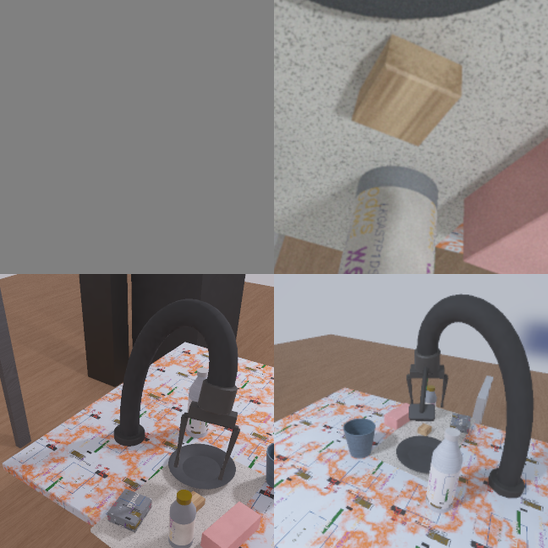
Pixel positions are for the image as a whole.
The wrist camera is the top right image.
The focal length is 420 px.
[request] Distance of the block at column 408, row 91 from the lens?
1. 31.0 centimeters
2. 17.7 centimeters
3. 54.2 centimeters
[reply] 2. 17.7 centimeters
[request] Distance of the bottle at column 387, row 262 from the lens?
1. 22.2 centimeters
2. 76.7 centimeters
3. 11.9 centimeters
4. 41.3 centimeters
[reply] 1. 22.2 centimeters
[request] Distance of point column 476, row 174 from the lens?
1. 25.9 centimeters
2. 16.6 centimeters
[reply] 1. 25.9 centimeters
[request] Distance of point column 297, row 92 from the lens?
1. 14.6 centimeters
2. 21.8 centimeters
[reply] 2. 21.8 centimeters
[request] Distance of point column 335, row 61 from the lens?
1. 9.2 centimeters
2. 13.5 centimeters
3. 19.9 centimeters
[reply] 3. 19.9 centimeters
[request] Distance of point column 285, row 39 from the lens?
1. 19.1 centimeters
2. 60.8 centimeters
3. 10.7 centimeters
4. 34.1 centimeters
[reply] 1. 19.1 centimeters
